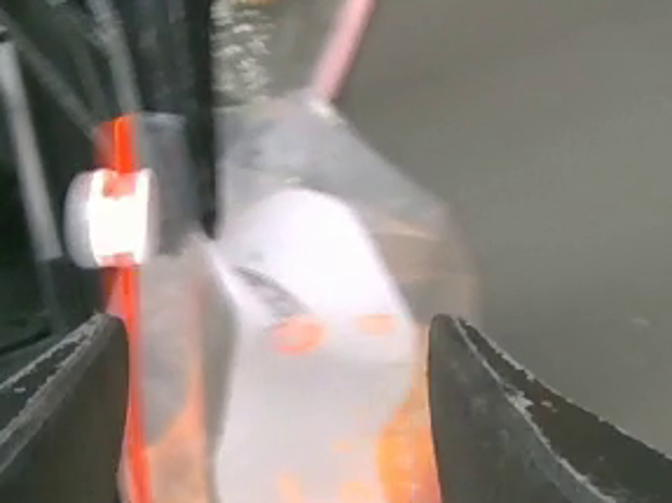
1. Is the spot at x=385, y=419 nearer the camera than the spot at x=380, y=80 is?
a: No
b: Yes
b
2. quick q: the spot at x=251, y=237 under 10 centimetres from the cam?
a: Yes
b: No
b
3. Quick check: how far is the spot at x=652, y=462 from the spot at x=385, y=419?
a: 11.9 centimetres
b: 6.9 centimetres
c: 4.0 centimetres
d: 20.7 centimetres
a
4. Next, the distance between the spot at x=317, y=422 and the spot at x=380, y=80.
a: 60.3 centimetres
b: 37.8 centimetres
b
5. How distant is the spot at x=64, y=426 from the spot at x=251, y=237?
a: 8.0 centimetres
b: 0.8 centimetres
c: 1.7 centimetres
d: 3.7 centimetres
a
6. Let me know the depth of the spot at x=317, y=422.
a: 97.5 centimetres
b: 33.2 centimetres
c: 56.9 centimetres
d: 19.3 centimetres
d
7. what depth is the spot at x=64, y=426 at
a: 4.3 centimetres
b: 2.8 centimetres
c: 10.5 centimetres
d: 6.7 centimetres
c
